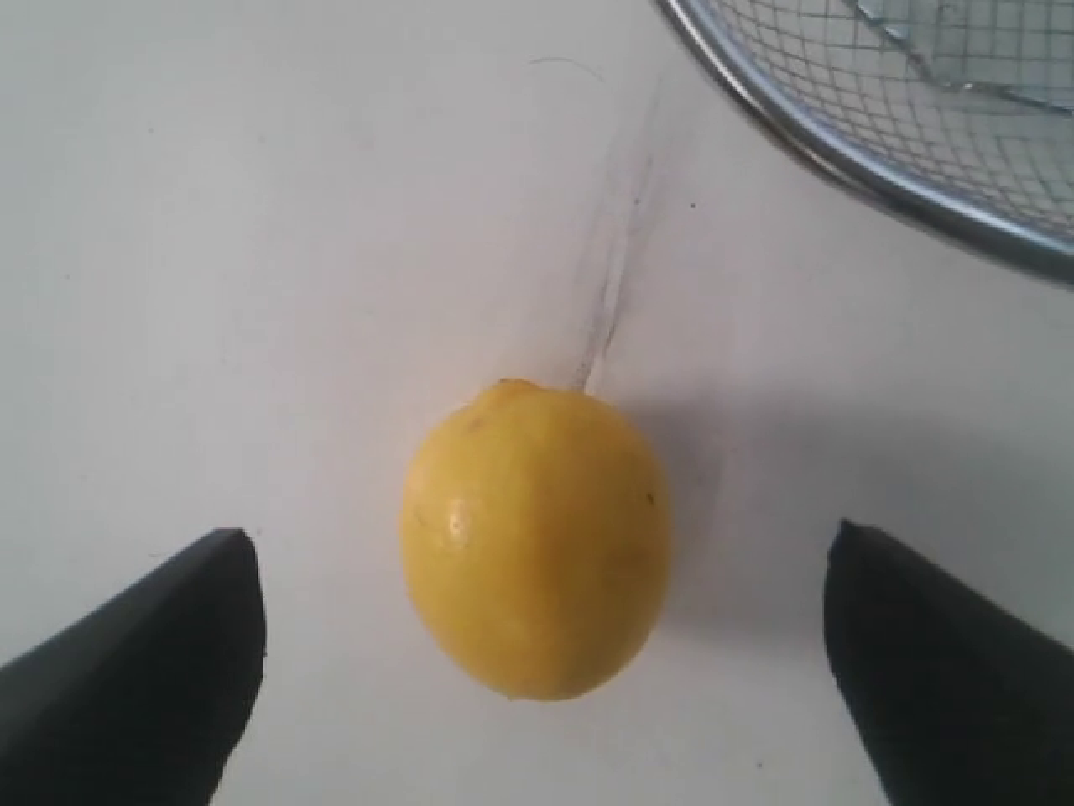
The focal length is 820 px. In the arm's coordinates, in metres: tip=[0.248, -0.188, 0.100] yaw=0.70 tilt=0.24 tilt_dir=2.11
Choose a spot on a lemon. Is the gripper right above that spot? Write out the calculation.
Lemon: at (539, 538)
Going straight down, the gripper lands at: (537, 522)
Gap right in the picture ≈ 0.001 m
Gap up in the picture ≈ -0.003 m
Picture right, in the arm's axes = (cos(yaw), sin(yaw)) = (cos(0.70), sin(0.70)) = (0.765, 0.644)
Picture up, in the arm's axes = (-sin(yaw), cos(yaw)) = (-0.644, 0.765)
Move = gap right * picture right + gap up * picture up = 0.001 * (0.765, 0.644) + (-0.003) * (-0.644, 0.765) = (0.003, -0.002) m
Target = tip + move = (0.248, -0.188) + (0.003, -0.002) = (0.251, -0.190) m
Distance to move = sqrt(0.003^2 + (-0.002)^2) = 0.004 m
Lined up (within 0.02 m)? 0.004 < 0.02, so yes
